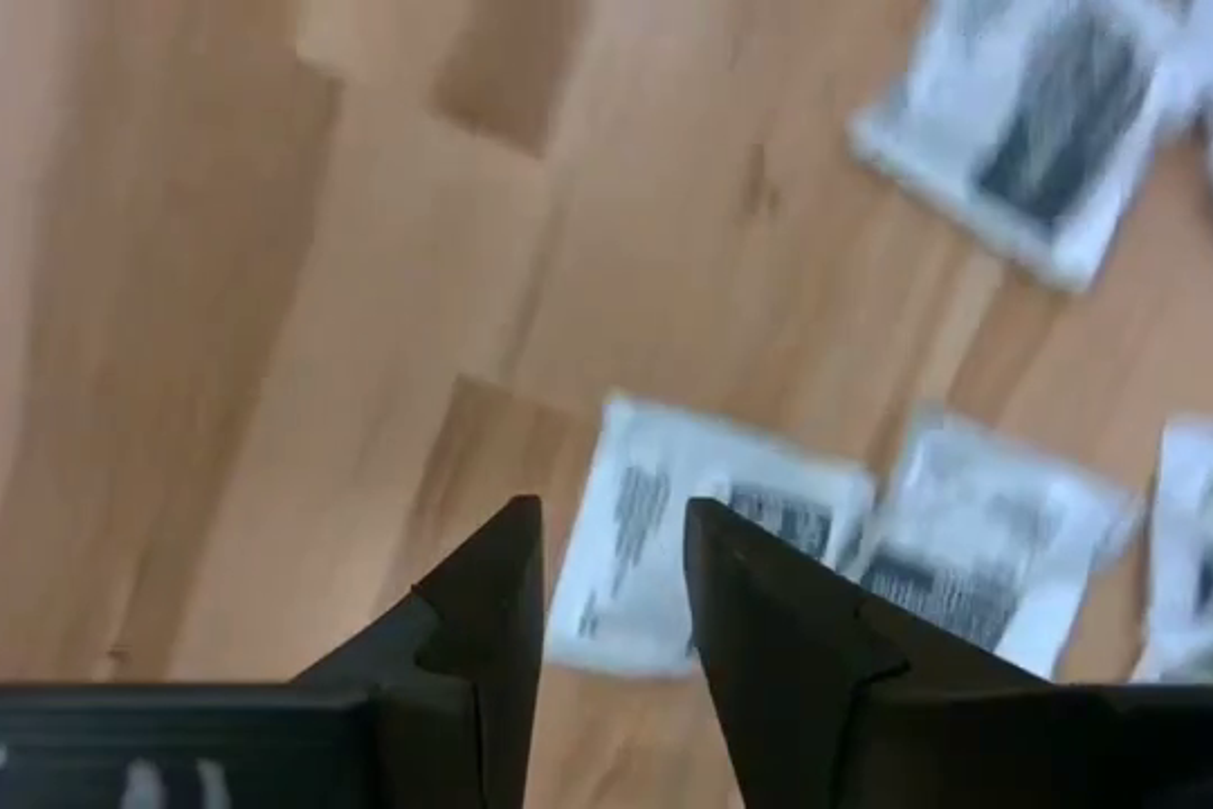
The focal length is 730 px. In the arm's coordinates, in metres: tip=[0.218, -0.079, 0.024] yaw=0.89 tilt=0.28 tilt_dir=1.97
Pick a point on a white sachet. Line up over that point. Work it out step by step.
White sachet: at (643, 567)
Spot straight below the gripper: (590, 500)
Error right in the image ≈ 0.011 m
Error up in the image ≈ -0.013 m
Image right, in the arm's axes = (cos(yaw), sin(yaw)) = (cos(0.89), sin(0.89)) = (0.629, 0.777)
Image up, in the arm's axes = (-sin(yaw), cos(yaw)) = (-0.777, 0.629)
Move = error right × image right + error up × image up = 0.011 × (0.629, 0.777) + (-0.013) × (-0.777, 0.629) = (0.017, 0.000) m
Target = tip + move = (0.218, -0.079) + (0.017, 0.000) = (0.235, -0.079) m
Length of the move = √(0.017² + 0.000²) = 0.017 m
Lined up already (within 0.02 m)? 0.017 < 0.02, so yes
